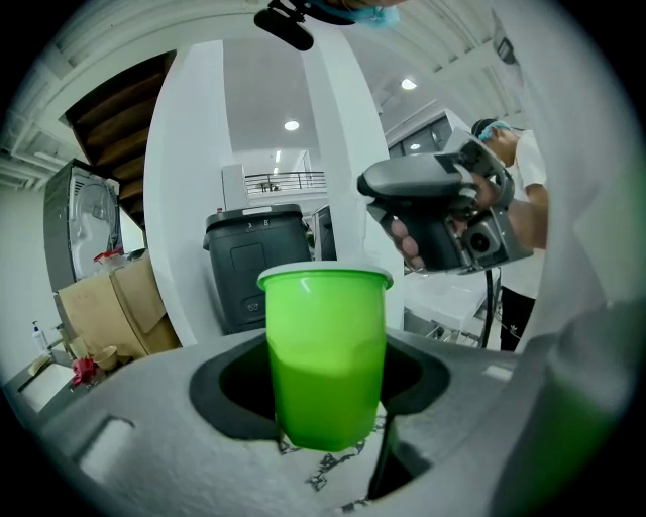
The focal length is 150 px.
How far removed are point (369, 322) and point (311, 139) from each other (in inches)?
212.68

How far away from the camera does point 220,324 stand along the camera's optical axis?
822 millimetres

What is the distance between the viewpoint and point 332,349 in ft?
0.20

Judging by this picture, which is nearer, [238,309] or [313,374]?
[313,374]

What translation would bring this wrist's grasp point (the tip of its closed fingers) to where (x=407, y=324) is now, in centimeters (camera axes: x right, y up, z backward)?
(41.0, -29.1, -57.9)

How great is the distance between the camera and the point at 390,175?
0.09m

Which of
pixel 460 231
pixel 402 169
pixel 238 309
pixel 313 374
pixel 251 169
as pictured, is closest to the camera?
pixel 313 374

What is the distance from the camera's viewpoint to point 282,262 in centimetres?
73.5

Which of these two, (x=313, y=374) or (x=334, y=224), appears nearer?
(x=313, y=374)

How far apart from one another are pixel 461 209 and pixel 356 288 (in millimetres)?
132

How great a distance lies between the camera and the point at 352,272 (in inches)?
2.56

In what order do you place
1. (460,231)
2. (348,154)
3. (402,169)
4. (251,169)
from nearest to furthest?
(402,169)
(460,231)
(348,154)
(251,169)

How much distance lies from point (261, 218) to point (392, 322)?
777 mm

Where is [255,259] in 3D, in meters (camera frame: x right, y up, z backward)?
(-0.325, -0.008, -0.675)

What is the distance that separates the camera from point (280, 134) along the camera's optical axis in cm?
366.1

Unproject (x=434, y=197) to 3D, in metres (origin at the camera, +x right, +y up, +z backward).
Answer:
(0.080, 0.044, -0.094)

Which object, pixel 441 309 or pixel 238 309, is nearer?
pixel 441 309

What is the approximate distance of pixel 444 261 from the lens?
0.12 m

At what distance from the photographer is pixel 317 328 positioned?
6.1cm

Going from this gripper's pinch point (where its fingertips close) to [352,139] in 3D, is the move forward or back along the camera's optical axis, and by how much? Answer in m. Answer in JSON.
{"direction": "forward", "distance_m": 0.365}

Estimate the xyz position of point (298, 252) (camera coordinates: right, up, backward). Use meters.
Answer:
(-0.140, 0.023, -0.777)

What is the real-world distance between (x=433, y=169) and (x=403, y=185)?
0.094ft

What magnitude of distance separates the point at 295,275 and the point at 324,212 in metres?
1.09

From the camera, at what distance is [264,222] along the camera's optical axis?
0.68 meters

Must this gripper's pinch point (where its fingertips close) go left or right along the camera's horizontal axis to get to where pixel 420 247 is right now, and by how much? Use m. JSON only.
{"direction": "right", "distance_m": 0.074}

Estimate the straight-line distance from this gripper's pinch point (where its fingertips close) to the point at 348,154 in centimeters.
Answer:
55.9

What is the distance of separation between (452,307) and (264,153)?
211.80 inches
